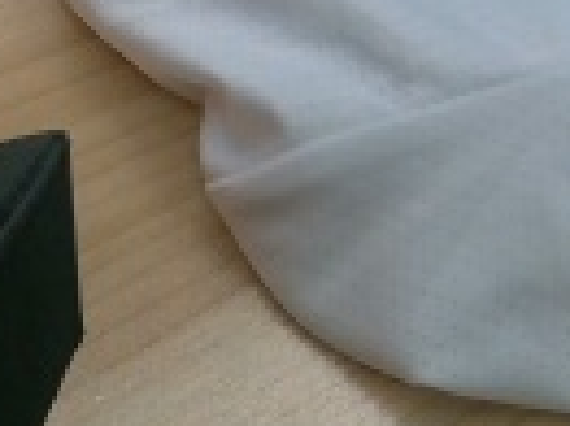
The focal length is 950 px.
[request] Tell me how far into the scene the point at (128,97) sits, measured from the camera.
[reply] 20.2 cm
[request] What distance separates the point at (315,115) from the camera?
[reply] 16.4 cm
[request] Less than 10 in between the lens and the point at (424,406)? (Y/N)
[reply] Y
